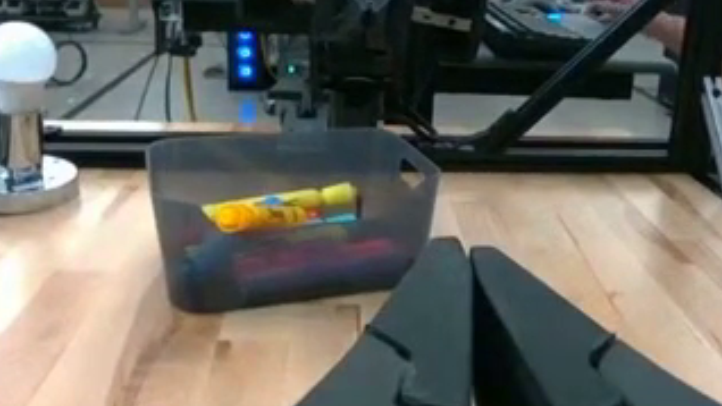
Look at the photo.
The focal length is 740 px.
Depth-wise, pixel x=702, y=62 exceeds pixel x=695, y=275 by 18.0 cm.
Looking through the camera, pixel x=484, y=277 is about 9.2 cm away.
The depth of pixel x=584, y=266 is 55.3 cm.
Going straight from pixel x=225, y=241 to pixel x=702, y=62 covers 53.1 cm.
